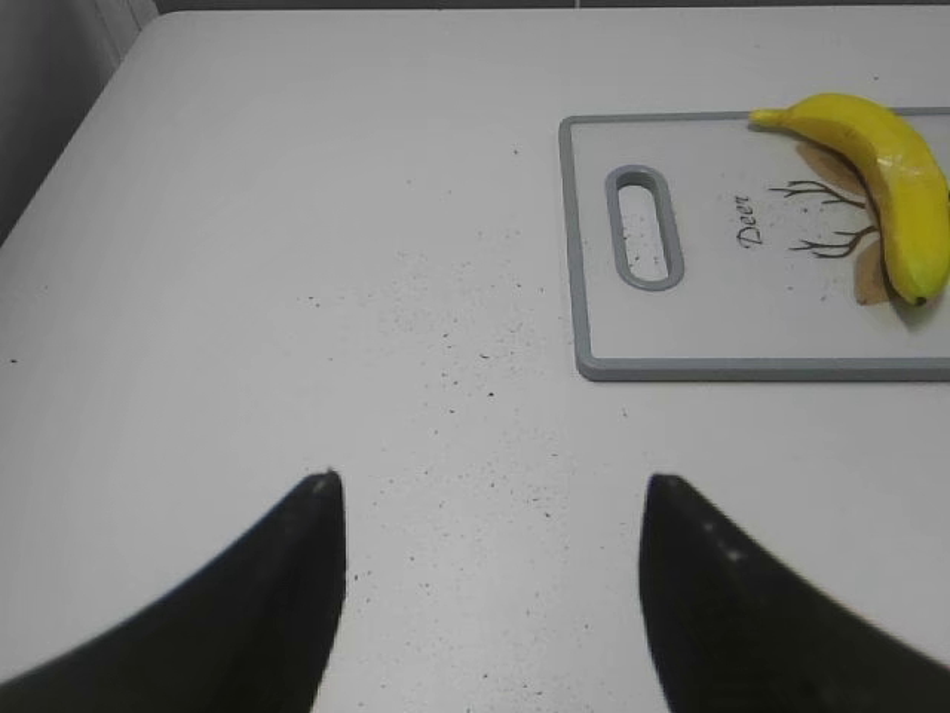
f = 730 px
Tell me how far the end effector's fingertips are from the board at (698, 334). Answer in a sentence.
The board at (698, 334) sits 0.312 m from the gripper's fingertips.
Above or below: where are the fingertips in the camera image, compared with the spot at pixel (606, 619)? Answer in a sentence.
In the camera image, the fingertips are above the spot at pixel (606, 619).
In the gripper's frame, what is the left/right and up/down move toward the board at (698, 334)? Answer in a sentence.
Aligning the claw with the board at (698, 334) in the end effector's frame takes 0.118 m to the right and 0.070 m down.
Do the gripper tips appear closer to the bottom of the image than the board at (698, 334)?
Yes.
